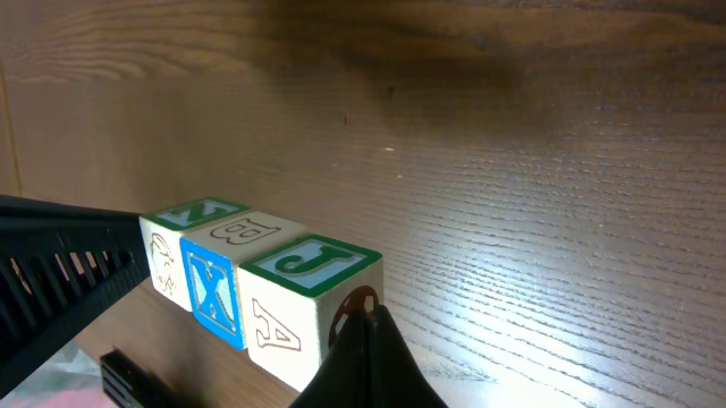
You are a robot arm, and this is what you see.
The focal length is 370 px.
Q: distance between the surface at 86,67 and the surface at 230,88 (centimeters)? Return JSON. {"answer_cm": 28.5}
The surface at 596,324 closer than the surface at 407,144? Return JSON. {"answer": true}
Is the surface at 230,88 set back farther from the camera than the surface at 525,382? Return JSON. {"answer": true}
